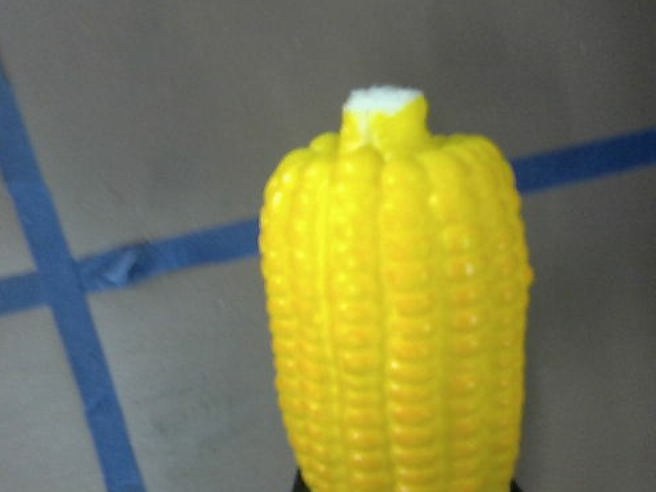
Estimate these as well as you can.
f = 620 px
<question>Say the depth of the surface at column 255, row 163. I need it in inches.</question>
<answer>Its depth is about 6.5 inches.</answer>
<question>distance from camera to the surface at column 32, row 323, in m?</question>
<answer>About 0.172 metres.</answer>
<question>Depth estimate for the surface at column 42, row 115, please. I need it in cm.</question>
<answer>About 16.1 centimetres from the camera.</answer>
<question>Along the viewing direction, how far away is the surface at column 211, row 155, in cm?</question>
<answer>Maybe 16.5 centimetres.</answer>
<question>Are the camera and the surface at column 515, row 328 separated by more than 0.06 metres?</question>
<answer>Yes</answer>
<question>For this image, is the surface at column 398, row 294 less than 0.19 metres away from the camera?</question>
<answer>Yes</answer>
